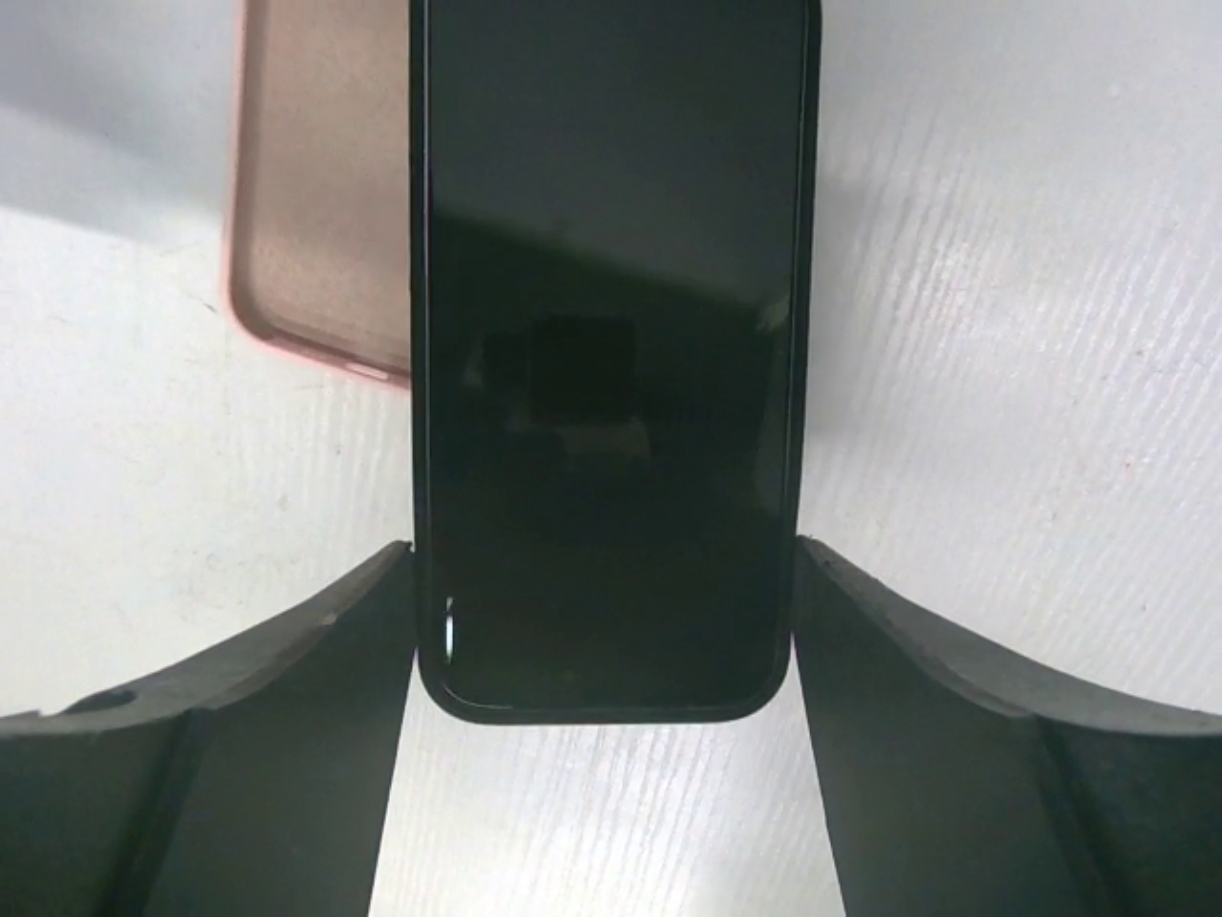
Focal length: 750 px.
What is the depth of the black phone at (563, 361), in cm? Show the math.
Physical size ≈ 6.9 cm
Edge pixels: (413, 361), (804, 361)
Apparent size = 804 − 413 = 391 px
Distance from the camera = focal length × physical size / apparent size = 750 × 6.9 / 391 = 13.2 cm
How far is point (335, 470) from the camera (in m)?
0.21
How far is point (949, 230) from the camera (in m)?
0.16
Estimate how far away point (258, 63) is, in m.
0.17
